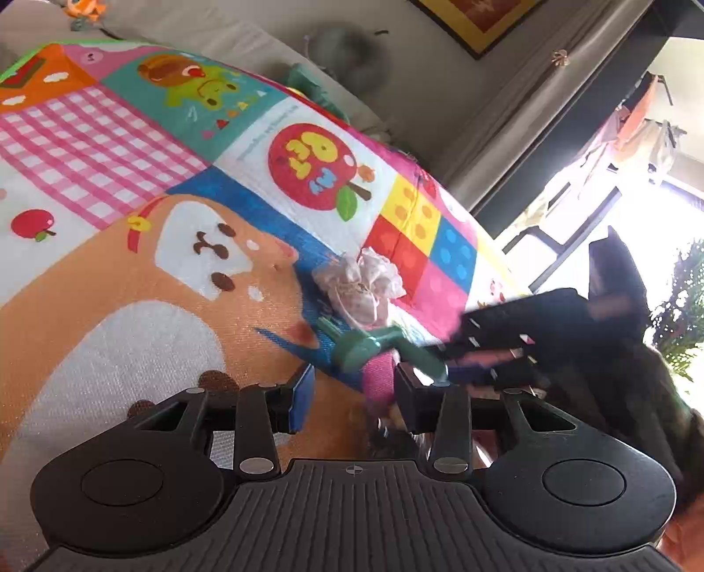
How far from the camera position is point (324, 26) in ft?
3.030

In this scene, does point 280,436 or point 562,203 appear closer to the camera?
point 280,436

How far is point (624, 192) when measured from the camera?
1.642 meters

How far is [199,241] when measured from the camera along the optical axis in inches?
8.16

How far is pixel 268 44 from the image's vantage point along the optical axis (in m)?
0.832

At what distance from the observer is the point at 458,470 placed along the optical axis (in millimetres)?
60

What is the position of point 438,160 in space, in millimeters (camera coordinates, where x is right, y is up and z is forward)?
(285, 451, 1040)

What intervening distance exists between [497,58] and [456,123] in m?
0.384

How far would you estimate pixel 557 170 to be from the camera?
102.7cm

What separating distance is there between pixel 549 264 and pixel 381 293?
9.289ft

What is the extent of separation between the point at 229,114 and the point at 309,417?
13.60 inches

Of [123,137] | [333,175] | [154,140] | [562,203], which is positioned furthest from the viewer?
[562,203]

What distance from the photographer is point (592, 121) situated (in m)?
0.881

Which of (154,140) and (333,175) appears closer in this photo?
(154,140)

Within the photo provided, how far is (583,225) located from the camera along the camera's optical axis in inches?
93.02

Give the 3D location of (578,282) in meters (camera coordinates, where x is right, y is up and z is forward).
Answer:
(1.865, 0.085, 2.292)

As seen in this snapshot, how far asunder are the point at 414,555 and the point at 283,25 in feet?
4.469

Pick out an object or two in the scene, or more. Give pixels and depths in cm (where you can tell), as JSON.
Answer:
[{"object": "grey sofa", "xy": [264, 45], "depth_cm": 82.8}, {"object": "green toy", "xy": [374, 350]}, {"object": "colourful play mat", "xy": [132, 247], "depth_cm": 16.0}]
